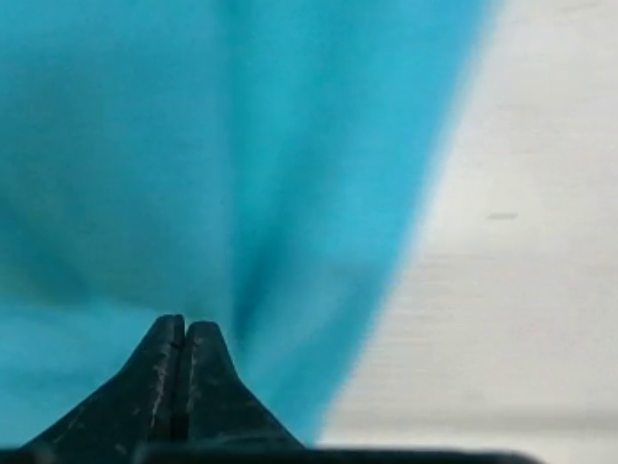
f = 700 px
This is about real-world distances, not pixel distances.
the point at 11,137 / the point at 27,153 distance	0.5 centimetres
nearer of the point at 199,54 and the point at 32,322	the point at 199,54
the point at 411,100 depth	15.6 centimetres
